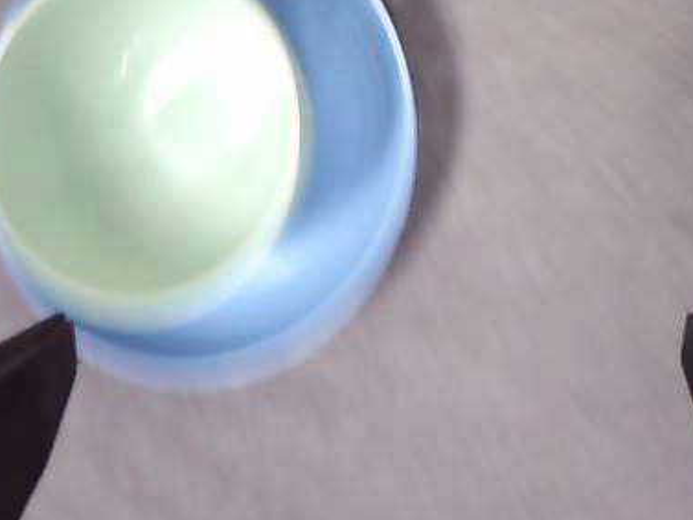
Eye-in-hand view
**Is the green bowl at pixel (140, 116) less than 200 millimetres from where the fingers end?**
no

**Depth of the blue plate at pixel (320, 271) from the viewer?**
about 326 millimetres

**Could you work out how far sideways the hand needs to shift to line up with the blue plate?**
left by 23 millimetres

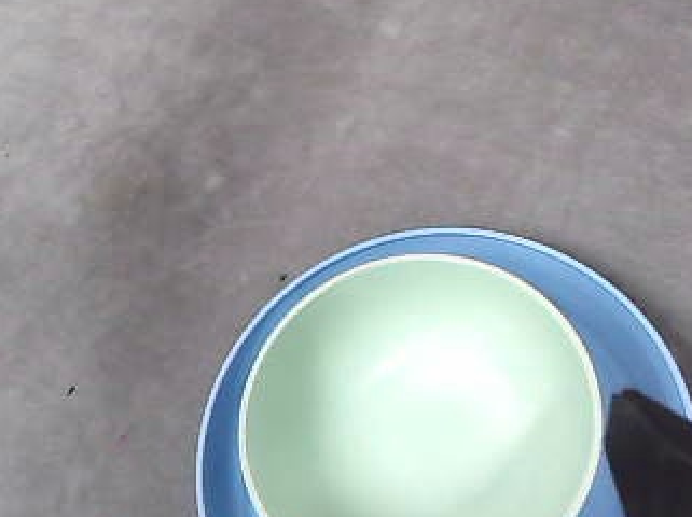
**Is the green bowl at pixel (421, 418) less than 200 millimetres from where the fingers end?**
no

